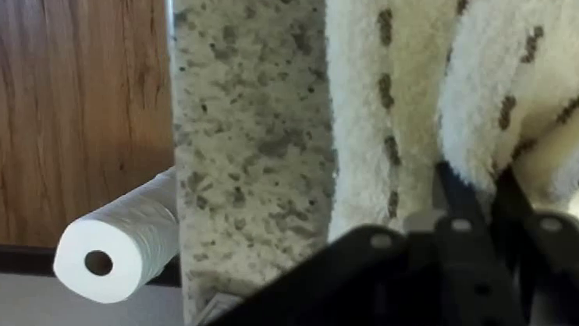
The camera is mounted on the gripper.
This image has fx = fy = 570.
pixel (121, 3) vs pixel (303, 212), which is further away
pixel (121, 3)
Does pixel (552, 225) appear deeper in the image than pixel (218, 201)?
No
Ranking pixel (439, 263) and pixel (231, 95) by distance from the camera, which comes out farther?
pixel (231, 95)
depth of pixel (389, 256)
(in m) Leave out the unit.
0.114
